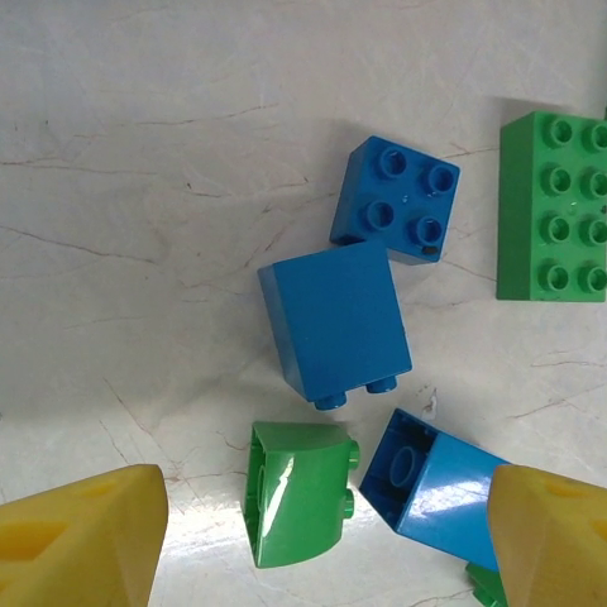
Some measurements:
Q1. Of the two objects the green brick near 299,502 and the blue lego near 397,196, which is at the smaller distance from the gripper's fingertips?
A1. the green brick

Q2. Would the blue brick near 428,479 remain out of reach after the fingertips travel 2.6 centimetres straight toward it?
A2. yes

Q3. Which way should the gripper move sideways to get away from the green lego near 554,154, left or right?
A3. left

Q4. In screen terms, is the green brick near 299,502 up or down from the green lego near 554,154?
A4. down

